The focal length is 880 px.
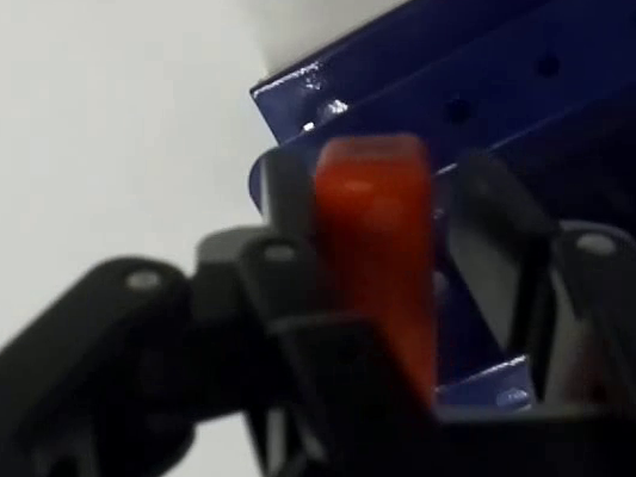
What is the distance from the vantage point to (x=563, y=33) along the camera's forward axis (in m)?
0.210

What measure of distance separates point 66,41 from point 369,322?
218 mm

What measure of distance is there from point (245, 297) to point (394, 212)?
0.129 ft

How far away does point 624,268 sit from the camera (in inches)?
4.69

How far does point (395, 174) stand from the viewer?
14.9cm

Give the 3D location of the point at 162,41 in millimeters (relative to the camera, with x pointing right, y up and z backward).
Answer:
(-51, 65, -281)

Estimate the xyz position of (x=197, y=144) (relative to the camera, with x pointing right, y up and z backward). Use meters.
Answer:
(-0.040, 0.031, -0.287)

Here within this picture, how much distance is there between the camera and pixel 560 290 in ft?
0.386

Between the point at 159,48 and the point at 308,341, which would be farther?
the point at 159,48

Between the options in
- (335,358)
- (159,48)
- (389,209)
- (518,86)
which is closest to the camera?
(335,358)

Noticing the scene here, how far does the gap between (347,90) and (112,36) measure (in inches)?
3.33

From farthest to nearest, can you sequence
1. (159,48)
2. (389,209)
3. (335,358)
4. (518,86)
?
(159,48) > (518,86) > (389,209) > (335,358)

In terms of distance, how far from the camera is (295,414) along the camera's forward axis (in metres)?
0.101

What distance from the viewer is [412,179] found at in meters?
0.149

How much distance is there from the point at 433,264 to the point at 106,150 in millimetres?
168

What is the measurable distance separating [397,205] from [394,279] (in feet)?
0.042

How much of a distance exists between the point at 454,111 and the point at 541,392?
4.88 inches

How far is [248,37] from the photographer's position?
27.6 cm

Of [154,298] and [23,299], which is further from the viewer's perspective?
[23,299]

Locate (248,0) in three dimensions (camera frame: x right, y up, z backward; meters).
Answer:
(-0.022, 0.076, -0.274)

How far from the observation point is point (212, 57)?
27.9 centimetres

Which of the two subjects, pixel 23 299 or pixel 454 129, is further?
pixel 23 299

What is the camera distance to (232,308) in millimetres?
118
